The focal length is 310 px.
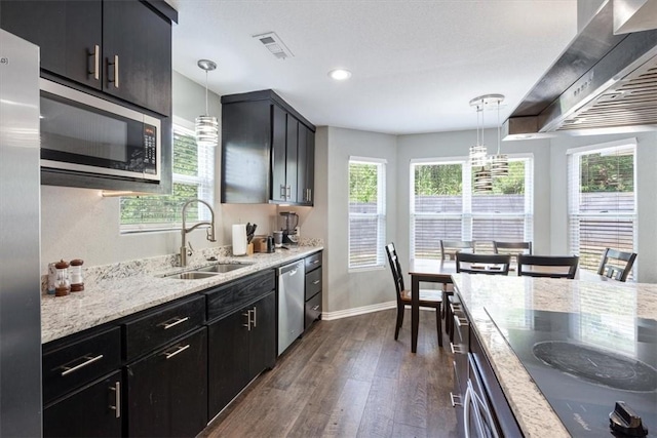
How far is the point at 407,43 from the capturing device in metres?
2.11

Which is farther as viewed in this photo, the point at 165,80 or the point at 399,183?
the point at 399,183

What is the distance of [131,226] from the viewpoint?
2117mm

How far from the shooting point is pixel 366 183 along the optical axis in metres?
4.47

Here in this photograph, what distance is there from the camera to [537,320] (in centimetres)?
120

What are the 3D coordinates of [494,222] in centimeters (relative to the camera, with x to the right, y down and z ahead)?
(227, 4, 429)

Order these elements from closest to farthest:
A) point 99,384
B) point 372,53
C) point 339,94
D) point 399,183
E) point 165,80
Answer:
point 99,384
point 165,80
point 372,53
point 339,94
point 399,183

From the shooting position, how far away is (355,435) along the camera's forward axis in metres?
1.92

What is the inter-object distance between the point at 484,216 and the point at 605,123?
3172 mm

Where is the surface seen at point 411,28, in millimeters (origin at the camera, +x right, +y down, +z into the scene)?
(509, -1177, 1931)

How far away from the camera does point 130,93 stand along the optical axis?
5.20 ft

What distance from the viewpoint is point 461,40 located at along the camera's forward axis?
207 cm

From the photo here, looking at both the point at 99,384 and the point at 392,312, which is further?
the point at 392,312

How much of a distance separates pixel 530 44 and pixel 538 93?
1.20 metres

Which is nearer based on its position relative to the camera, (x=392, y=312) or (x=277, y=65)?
(x=277, y=65)

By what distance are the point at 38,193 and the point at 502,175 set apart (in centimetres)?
332

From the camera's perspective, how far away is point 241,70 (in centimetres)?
251

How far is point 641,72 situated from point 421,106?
268 centimetres

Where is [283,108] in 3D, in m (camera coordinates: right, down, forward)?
(-0.46, -1.15, 3.25)

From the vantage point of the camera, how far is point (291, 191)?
3.48 meters

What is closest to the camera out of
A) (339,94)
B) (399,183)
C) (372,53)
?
(372,53)

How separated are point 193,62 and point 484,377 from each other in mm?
2647

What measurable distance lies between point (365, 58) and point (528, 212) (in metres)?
3.17
